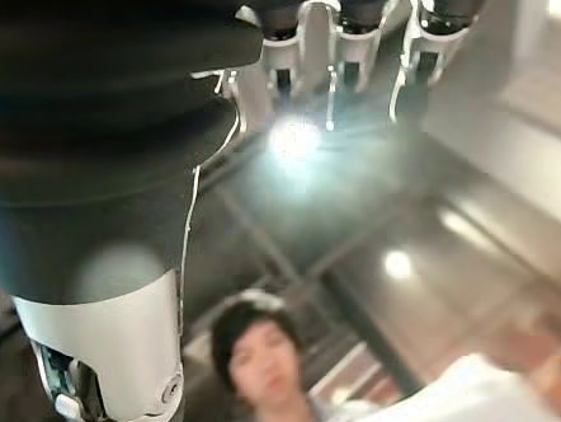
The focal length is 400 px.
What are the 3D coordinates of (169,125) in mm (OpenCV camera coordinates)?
(-20, -16, 75)

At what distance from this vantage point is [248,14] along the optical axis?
0.318ft

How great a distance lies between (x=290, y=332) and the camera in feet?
3.010

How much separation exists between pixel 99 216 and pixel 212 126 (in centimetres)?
3.6

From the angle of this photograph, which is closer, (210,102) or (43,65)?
(43,65)

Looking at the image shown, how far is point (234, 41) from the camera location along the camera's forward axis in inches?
2.76

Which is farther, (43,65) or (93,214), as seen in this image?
(93,214)

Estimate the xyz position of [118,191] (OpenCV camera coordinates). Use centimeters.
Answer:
(-3.2, -0.4, 8.1)

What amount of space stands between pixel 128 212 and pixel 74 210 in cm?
1.1

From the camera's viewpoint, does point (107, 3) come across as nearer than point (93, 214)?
Yes

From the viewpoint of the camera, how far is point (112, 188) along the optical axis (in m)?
0.079

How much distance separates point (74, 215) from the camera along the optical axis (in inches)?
3.61

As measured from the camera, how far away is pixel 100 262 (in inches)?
4.24

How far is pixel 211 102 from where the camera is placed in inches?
3.22

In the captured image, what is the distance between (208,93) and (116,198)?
3.0 centimetres

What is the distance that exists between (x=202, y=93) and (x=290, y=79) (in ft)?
0.432

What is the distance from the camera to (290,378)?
2.847 ft

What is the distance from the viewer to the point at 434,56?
162mm

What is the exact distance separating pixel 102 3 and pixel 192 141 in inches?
1.02

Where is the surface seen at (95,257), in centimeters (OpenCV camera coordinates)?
(-4.8, 1.2, 10.4)
